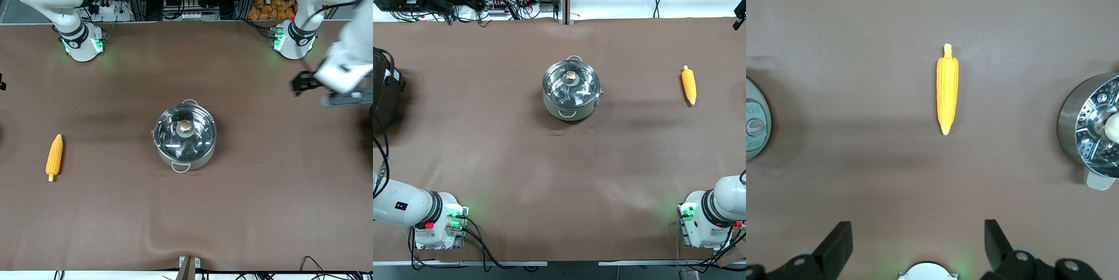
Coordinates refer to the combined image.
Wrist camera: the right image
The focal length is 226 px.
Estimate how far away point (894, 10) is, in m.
0.512
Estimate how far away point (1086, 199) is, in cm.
59.8
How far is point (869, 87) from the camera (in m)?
0.555
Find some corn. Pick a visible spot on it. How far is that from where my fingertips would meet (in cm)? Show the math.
Where the fingertips would meet: pixel (919, 223), depth ≈ 16.4 cm
Corn: pixel (947, 88), depth ≈ 50.1 cm
Ahead = object depth - fingertip depth = 50.1 - 16.4 = 33.7 cm
Right of the fingertips ≈ 4.1 cm
Down from the fingertips ≈ -17.6 cm
Distance = √(ahead² + right² + down²) = √(33.7² + 4.1² + (-17.6)²) = 38.2 cm
